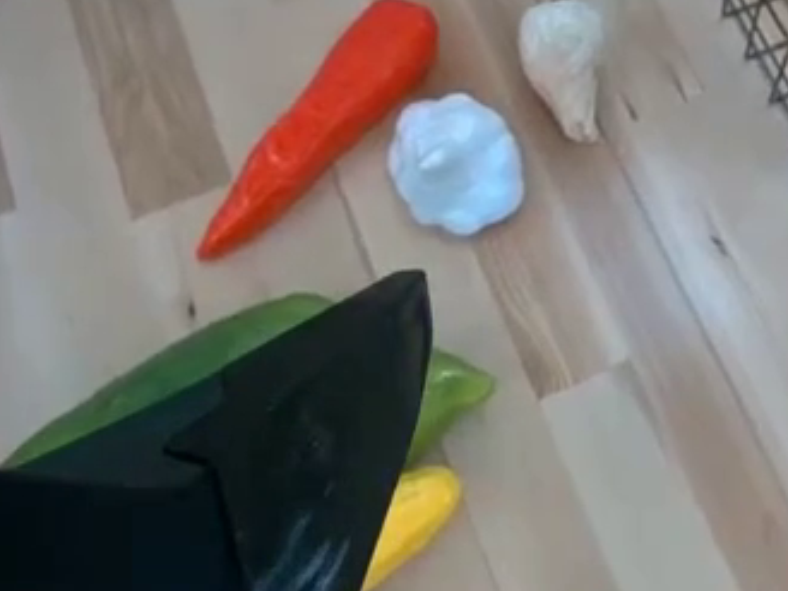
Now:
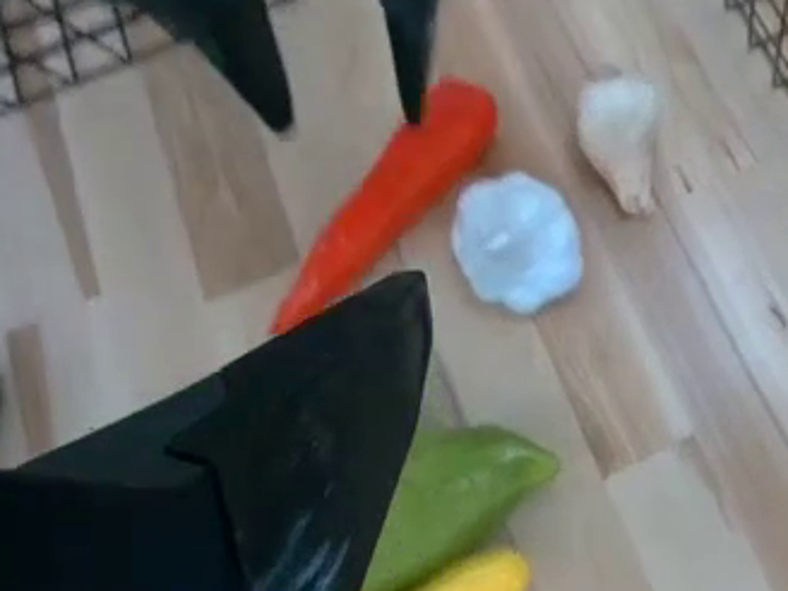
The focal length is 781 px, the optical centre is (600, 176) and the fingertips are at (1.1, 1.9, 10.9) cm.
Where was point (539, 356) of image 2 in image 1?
[476, 278]
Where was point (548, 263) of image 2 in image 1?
[488, 185]
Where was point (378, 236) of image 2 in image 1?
[313, 156]
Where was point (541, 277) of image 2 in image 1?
[480, 199]
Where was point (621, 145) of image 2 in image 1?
[564, 69]
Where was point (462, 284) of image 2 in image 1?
[399, 205]
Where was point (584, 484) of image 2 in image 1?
[519, 404]
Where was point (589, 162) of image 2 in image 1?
[532, 85]
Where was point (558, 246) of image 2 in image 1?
[498, 169]
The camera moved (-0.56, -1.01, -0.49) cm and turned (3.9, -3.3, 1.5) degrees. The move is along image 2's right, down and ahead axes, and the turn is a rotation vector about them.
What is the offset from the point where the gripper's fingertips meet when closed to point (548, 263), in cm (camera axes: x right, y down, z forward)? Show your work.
In image 1: (488, 185)
Lens distortion: small
With the camera's turn undone = (488, 185) rotated by (-3.9, 3.3, -1.5) degrees = (534, 240)
Parallax in y = 240 - 263 = -23 px
Pixels from centre = 240 - 176 = 64 px
Depth = (focal length * move down - pixels from centre * move ahead) / parallax = (781 * (-1.01) - 64 * (-0.49)) / (-23) = (-788.81 - (-31.36)) / (-23) = -757.45 / (-23) = 32.9 cm
Right of the camera = (x - centre x) * depth / focal length = (548 - 600) * 32.9 / 781 = -2.2 cm
Down from the camera = (y - centre y) * depth / focal length = (263 - 176) * 32.9 / 781 = 3.7 cm
Offset = (right, down, depth) - fingertips = (-2.2, 3.7, 32.9) - (1.1, 1.9, 10.9) = (-3.3, 1.8, 22.0) cm
If I closed now, would that point be between the fingertips? no
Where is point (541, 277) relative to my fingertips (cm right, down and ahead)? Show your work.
In image 1: (480, 199)
Lens distortion: small
With the camera's turn undone = (480, 199) rotated by (-3.9, 3.3, -1.5) degrees = (527, 255)
Parallax in y = 255 - 277 = -22 px
Pixels from centre = 255 - 176 = 79 px
Depth = (focal length * move down - pixels from centre * move ahead) / parallax = (781 * (-1.01) - 79 * (-0.49)) / (-22) = (-788.81 - (-38.71)) / (-22) = -750.1 / (-22) = 34.1 cm
Right of the camera = (x - centre x) * depth / focal length = (541 - 600) * 34.1 / 781 = -2.6 cm
Down from the camera = (y - centre y) * depth / focal length = (277 - 176) * 34.1 / 781 = 4.4 cm
Offset = (right, down, depth) - fingertips = (-2.6, 4.4, 34.1) - (1.1, 1.9, 10.9) = (-3.7, 2.5, 23.2) cm
If I closed now, would that point be between the fingertips? no
